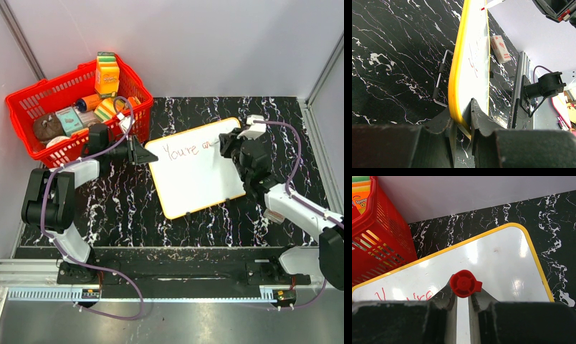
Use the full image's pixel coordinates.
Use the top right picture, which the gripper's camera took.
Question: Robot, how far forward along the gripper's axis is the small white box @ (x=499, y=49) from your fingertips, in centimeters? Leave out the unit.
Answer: 37.0

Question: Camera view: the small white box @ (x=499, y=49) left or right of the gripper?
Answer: right

